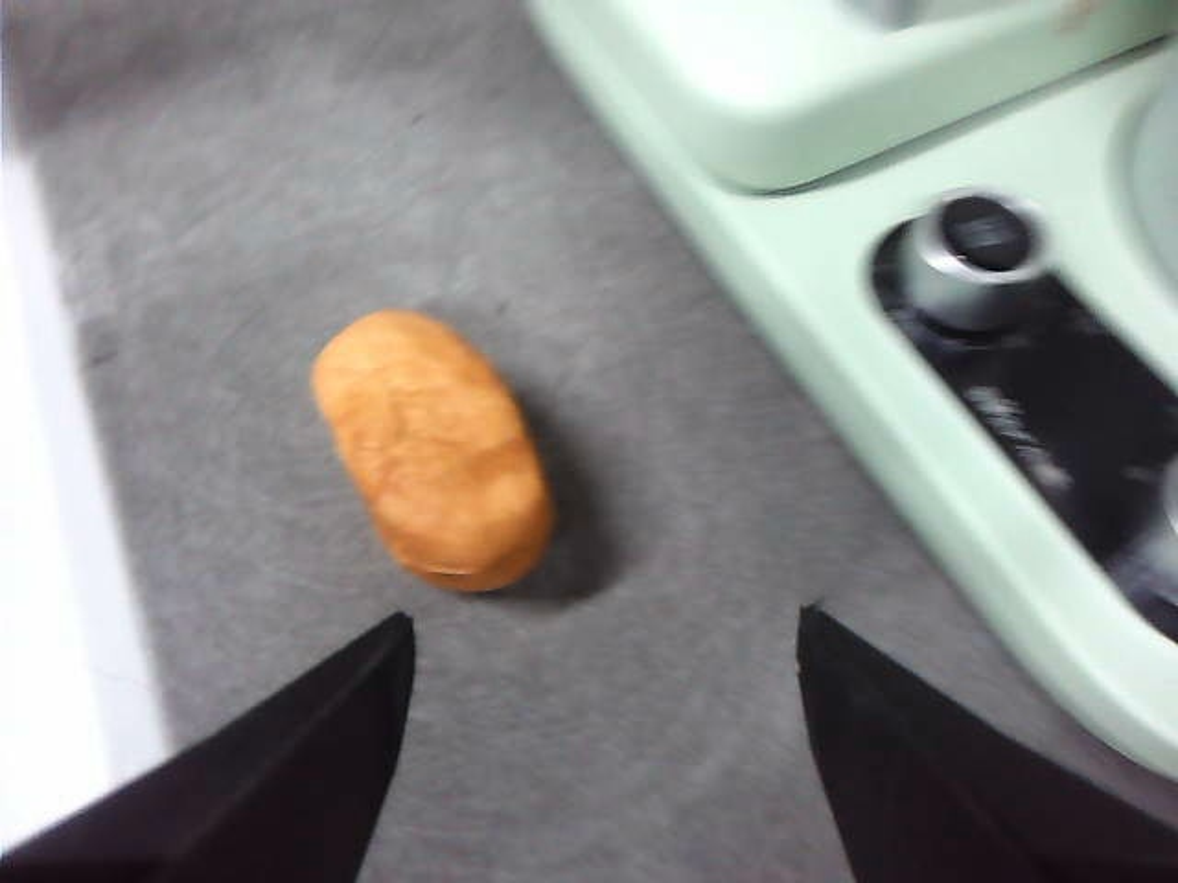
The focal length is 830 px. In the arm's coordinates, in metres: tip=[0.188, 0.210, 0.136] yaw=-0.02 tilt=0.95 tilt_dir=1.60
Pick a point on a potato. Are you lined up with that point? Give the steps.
Potato: at (435, 449)
Going straight down, the gripper lands at: (635, 791)
Gap right in the image ~ -0.052 m
Gap up in the image ~ 0.076 m
Image right, in the arm's axes = (cos(yaw), sin(yaw)) = (cos(-0.02), sin(-0.02)) = (1.000, -0.020)
Image up, in the arm's axes = (-sin(yaw), cos(yaw)) = (0.020, 1.000)
Move = gap right * image right + gap up * image up = -0.052 * (1.000, -0.020) + 0.076 * (0.020, 1.000) = (-0.050, 0.077) m
Target = tip + move = (0.188, 0.210) + (-0.050, 0.077) = (0.138, 0.287) m
Distance to move = sqrt((-0.050)**2 + 0.077**2) = 0.092 m
Lined up (within 0.02 m)? 0.092 >= 0.02, so no
